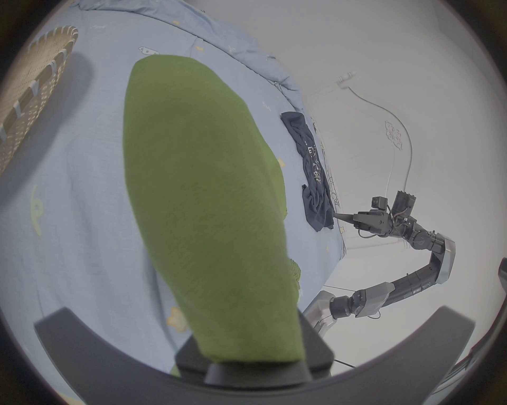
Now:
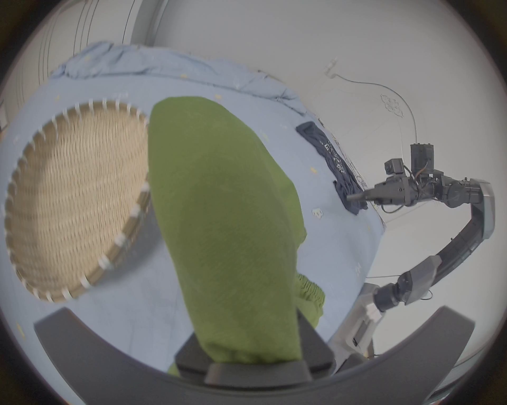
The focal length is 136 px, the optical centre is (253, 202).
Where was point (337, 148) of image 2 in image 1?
[322, 156]
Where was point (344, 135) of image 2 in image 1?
[333, 147]
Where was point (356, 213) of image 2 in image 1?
[317, 230]
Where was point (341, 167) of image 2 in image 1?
[317, 176]
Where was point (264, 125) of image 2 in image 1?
[239, 93]
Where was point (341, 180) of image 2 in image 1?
[313, 188]
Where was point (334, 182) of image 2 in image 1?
[303, 186]
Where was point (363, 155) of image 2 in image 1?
[346, 173]
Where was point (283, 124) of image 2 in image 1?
[267, 104]
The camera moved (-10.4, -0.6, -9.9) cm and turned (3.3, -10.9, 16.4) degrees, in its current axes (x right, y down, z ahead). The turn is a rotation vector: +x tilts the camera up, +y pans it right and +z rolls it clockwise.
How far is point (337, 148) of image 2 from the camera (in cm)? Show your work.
Same point in image 1: (322, 156)
Lens distortion: too large to triangulate
Depth by eye ≈ 91.4 cm
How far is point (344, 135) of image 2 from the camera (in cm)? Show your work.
Same point in image 1: (333, 147)
Lens distortion: too large to triangulate
Depth by eye ≈ 91.9 cm
